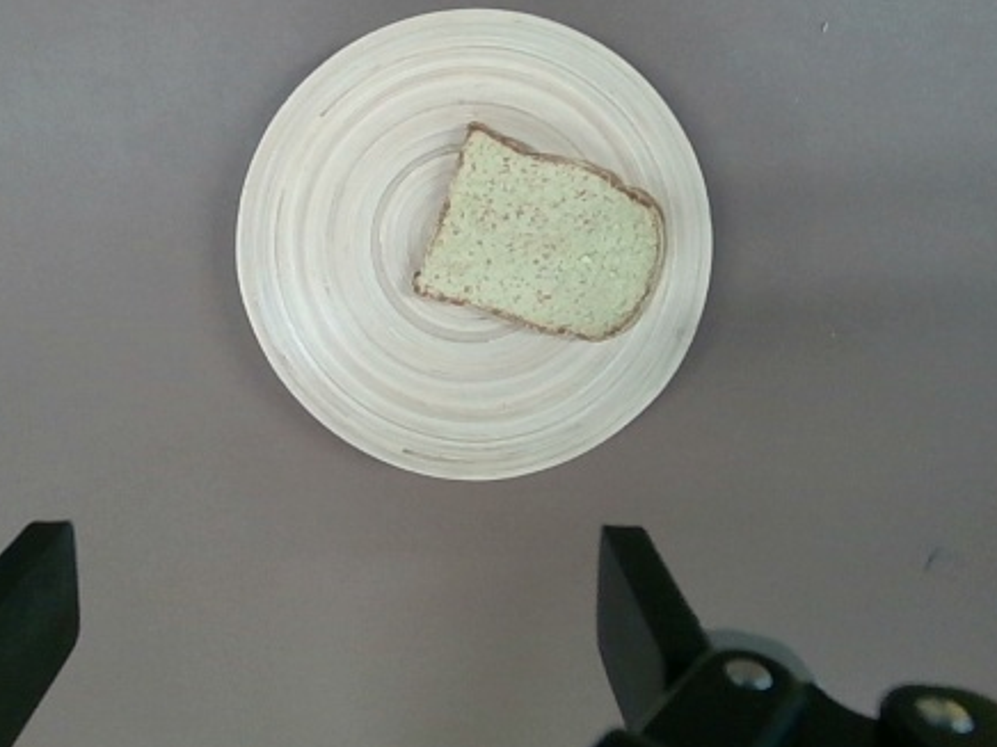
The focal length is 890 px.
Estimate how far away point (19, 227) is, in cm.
61.5
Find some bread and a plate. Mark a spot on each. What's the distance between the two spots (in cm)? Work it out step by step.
Bread: pixel (547, 243), depth ~ 56.7 cm
Plate: pixel (444, 391), depth ~ 59.7 cm
Difference in the image plane ~ 11.9 cm
Depth difference = 59.7 - 56.7 = 3.0 cm
Straight-line distance = sqrt(difference in the image plane**2 + depth difference**2) = sqrt(11.9**2 + 3.0**2) = 12.3 cm
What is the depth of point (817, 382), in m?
0.608
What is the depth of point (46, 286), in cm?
62.0
